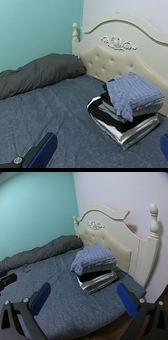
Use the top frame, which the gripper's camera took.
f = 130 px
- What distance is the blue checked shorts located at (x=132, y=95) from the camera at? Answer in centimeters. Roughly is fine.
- 44 cm
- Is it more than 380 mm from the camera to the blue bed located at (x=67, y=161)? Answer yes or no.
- Yes
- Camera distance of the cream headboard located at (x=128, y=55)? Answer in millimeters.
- 819 mm
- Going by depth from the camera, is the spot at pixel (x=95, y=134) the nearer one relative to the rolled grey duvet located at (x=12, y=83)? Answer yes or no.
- Yes
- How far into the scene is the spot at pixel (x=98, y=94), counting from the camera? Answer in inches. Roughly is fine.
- 39 in
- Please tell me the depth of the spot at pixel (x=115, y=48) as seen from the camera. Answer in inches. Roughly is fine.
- 36 in
